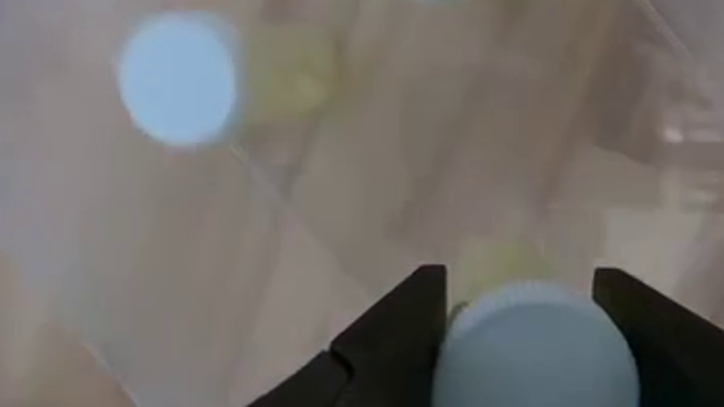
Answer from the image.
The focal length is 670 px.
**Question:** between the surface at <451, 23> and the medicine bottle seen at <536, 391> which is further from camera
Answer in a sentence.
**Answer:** The surface at <451, 23> lies farther out.

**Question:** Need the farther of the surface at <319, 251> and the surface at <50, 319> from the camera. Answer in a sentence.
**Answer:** The surface at <50, 319> is deeper.

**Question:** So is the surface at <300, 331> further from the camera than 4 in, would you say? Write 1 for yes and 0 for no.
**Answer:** 1

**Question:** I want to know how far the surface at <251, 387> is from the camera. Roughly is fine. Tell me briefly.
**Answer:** Roughly 9 in from the viewpoint.

